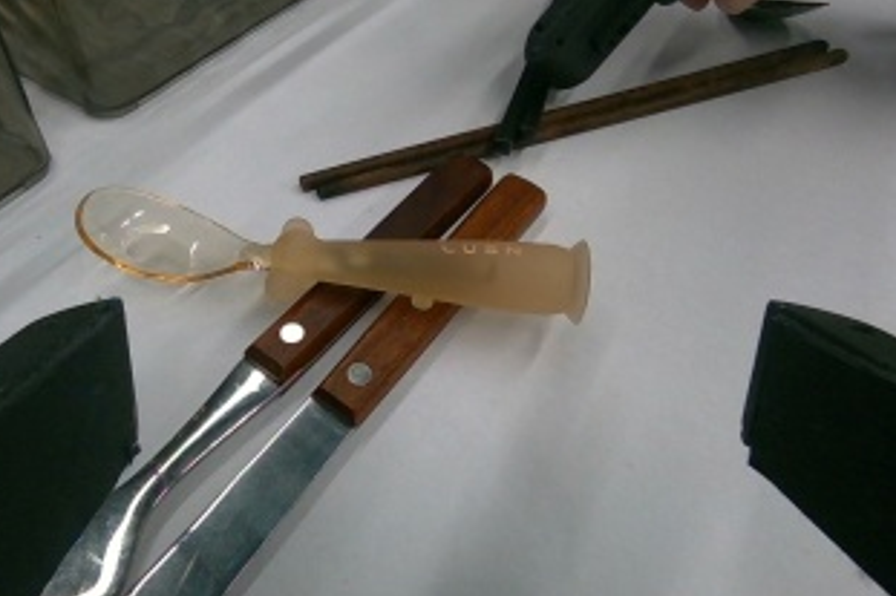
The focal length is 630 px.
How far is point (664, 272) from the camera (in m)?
0.187
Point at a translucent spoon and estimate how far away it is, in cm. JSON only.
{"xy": [142, 231], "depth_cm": 16.3}
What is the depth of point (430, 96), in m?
0.237
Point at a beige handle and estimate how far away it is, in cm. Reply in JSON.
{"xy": [525, 277], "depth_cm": 14.9}
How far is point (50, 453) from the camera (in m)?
0.068
